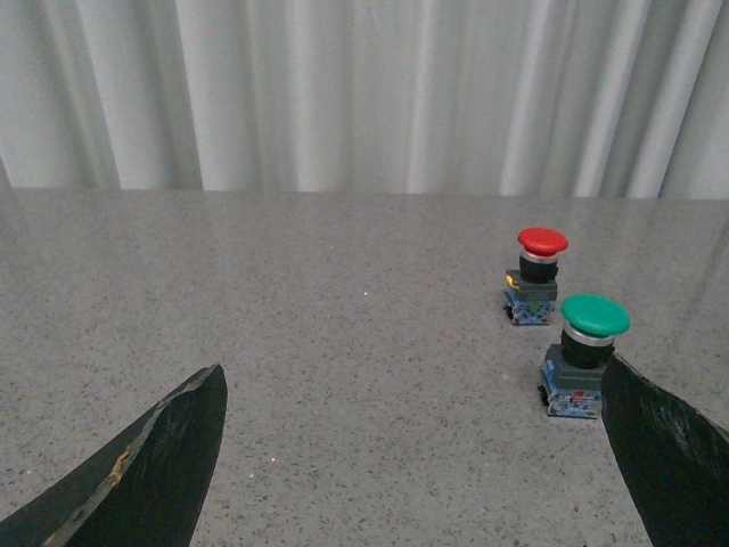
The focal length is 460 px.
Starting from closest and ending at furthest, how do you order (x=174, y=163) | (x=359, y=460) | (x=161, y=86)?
(x=359, y=460)
(x=161, y=86)
(x=174, y=163)

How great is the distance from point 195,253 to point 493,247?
13.06 inches

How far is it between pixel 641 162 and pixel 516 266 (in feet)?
1.121

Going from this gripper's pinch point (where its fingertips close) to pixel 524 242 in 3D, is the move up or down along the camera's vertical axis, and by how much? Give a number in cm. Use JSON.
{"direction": "up", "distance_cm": 5.1}

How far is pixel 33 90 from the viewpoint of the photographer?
634 mm

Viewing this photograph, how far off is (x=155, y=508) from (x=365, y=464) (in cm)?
20.5

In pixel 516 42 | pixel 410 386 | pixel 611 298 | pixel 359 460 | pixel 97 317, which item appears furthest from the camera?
pixel 516 42

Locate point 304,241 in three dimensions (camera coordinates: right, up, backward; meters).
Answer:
(-0.068, 0.045, -0.526)

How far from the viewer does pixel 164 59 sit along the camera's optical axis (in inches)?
24.50

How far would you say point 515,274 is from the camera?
0.378 metres

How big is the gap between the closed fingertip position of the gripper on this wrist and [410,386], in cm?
22.5

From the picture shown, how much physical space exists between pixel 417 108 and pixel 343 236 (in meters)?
0.218

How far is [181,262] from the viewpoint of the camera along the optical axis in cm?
47.7

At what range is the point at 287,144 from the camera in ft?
2.163

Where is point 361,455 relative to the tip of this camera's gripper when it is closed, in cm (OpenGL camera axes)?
(-1.0, -8.2, -16.6)

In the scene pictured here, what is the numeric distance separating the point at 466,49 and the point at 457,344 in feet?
1.415

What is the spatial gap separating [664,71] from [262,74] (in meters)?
0.543

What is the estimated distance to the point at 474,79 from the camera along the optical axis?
61.6cm

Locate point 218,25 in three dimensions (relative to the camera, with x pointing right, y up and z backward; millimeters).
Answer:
(-188, 329, -582)

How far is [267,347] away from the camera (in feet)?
1.168

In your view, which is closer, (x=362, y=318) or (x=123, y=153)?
(x=362, y=318)

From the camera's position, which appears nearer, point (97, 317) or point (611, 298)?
point (97, 317)

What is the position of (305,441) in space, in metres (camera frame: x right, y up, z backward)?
(-0.035, -0.098, -0.276)

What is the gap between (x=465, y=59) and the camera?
603mm

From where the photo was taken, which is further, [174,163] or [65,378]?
[174,163]

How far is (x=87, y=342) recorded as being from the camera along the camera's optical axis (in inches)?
14.11

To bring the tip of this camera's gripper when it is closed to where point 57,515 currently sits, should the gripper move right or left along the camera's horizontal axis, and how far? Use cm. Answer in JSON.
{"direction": "left", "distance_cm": 4.9}
